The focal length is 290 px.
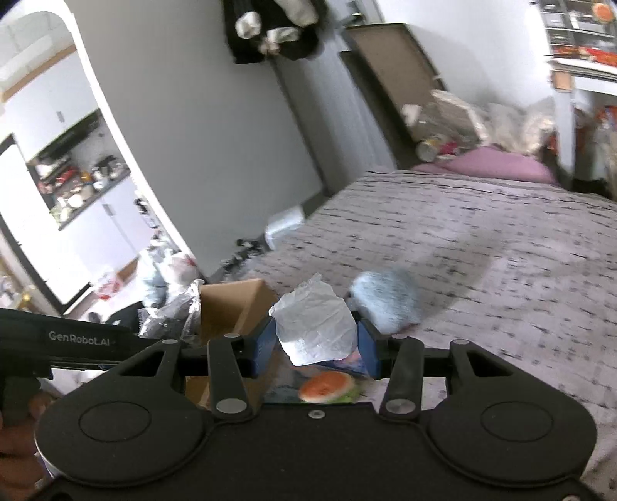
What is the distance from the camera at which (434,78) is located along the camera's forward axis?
801mm

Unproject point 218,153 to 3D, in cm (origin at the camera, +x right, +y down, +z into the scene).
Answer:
(-47.1, -48.5, 126.7)

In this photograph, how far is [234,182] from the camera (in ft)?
4.463

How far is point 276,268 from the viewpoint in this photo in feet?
1.702

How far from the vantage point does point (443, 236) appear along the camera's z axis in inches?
16.16

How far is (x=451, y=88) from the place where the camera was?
0.798 m

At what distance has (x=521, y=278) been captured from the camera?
0.286 m

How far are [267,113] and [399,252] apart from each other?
1.255 metres

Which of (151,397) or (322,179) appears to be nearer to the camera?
(151,397)

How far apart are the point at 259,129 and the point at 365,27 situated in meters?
0.852

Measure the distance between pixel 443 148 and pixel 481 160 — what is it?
6.92 inches

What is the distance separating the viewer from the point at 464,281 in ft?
1.085

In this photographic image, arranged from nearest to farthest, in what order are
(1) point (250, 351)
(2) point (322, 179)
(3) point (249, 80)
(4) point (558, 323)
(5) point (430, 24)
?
(1) point (250, 351)
(4) point (558, 323)
(5) point (430, 24)
(3) point (249, 80)
(2) point (322, 179)

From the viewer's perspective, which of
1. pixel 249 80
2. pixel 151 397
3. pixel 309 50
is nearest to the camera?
pixel 151 397

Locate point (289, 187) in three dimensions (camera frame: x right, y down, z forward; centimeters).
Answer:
(-15.2, -37.5, 157.3)

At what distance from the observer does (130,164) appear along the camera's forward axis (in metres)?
1.095

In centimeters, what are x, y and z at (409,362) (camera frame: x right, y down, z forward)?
(2.6, 3.1, 7.5)

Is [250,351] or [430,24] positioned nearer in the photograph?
[250,351]

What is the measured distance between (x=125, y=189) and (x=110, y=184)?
0.148m

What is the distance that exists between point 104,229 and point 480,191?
245.6cm

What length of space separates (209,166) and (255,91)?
46.4 cm

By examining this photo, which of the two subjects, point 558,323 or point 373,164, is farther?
point 373,164

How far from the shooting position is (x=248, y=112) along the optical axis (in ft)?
4.274
